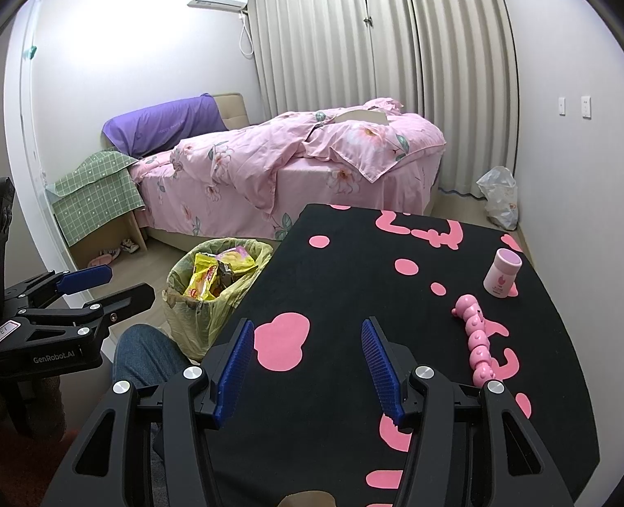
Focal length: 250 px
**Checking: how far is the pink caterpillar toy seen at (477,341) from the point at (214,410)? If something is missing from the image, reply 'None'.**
11.6 inches

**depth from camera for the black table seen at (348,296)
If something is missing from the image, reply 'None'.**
13.9 inches, roughly.

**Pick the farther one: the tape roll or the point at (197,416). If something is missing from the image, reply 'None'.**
None

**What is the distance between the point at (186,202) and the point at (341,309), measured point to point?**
About 44.6 inches.

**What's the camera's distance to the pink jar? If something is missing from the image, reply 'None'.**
Somewhere near 12.5 inches.

